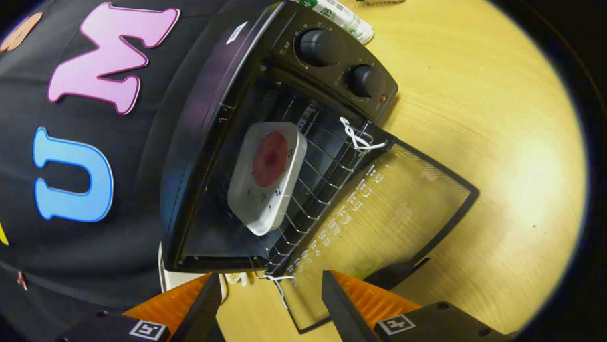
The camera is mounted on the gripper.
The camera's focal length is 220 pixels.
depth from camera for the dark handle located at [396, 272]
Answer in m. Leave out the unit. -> 0.169
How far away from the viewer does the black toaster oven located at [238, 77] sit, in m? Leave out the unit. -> 0.138
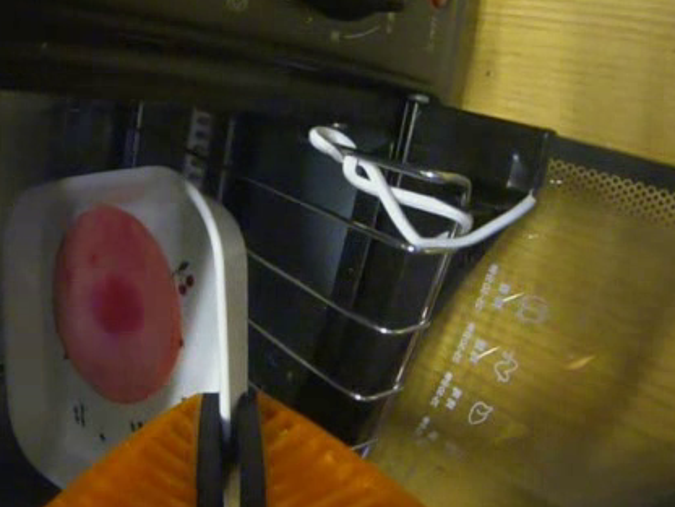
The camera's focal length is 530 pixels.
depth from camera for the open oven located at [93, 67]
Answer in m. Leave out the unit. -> 0.080
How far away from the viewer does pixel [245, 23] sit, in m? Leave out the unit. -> 0.094
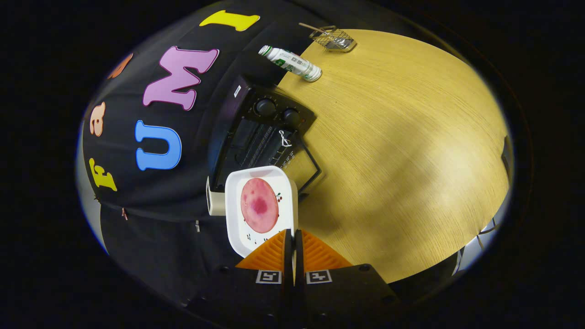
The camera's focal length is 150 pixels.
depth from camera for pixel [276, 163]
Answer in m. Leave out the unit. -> 0.399
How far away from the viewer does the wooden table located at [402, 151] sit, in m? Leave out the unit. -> 0.202
